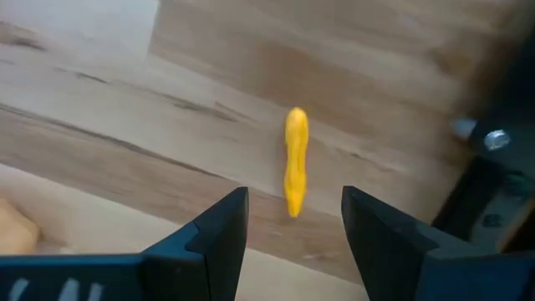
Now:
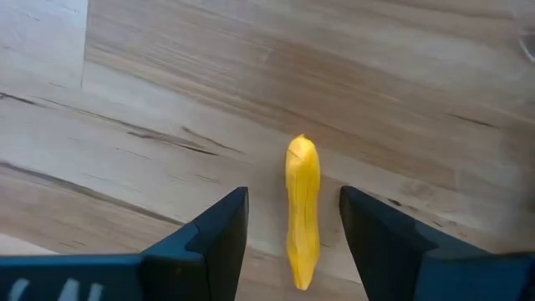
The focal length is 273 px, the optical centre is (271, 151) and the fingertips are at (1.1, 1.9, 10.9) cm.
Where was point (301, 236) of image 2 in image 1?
[295, 175]
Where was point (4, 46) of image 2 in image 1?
[86, 37]
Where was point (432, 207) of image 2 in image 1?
[379, 159]
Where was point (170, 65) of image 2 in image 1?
[208, 59]
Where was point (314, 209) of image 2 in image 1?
[304, 158]
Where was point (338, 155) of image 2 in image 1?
[319, 122]
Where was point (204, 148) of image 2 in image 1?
[229, 116]
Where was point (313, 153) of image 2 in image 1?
[304, 121]
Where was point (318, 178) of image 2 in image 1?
[307, 137]
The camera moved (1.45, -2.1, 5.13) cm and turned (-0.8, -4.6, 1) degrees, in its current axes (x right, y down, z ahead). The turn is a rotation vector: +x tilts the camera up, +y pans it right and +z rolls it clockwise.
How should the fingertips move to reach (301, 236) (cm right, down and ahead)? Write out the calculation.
In image 1: (295, 175)
Lens distortion: small
Without the rotation = (295, 175) rotated by (0.8, 4.6, -1) degrees = (318, 171)
Parallax in y = 171 - 236 = -65 px
Pixels from centre = 171 - 151 = 20 px
Depth = (focal length · move down - pixels from centre · move ahead) / parallax = (273 · (-2.1) - 20 · 5.13) / (-65) = (-573.3 - 102.6) / (-65) = -675.9 / (-65) = 10.4 cm
Right of the camera = (x - centre x) · depth / focal length = (301 - 271) · 10.4 / 273 = 1.1 cm
Down from the camera = (y - centre y) · depth / focal length = (236 - 151) · 10.4 / 273 = 3.2 cm
From the fingertips = (right, down, depth) - fingertips = (1.1, 3.2, 10.4) - (1.1, 1.9, 10.9) = (0.0, 1.3, -0.5) cm
Between the fingers? maybe
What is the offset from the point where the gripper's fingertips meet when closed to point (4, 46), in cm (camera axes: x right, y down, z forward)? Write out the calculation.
In image 1: (86, 37)
Lens distortion: small
Without the rotation = (86, 37) rotated by (0.8, 4.6, -1) degrees = (114, 41)
Parallax in x = 114 - 4 = 110 px
Pixels from centre = 114 - 271 = -157 px
Depth = (focal length · move right - pixels from centre · move ahead) / parallax = (273 · 1.45 - (-157) · 5.13) / 110 = (395.85 - (-805.41)) / 110 = 1201.26 / 110 = 10.9 cm
Right of the camera = (x - centre x) · depth / focal length = (4 - 271) · 10.9 / 273 = -10.7 cm
Down from the camera = (y - centre y) · depth / focal length = (46 - 151) · 10.9 / 273 = -4.2 cm
From the fingertips = (right, down, depth) - fingertips = (-10.7, -4.2, 10.9) - (1.1, 1.9, 10.9) = (-11.8, -6.1, 0.0) cm
Between the fingers? no
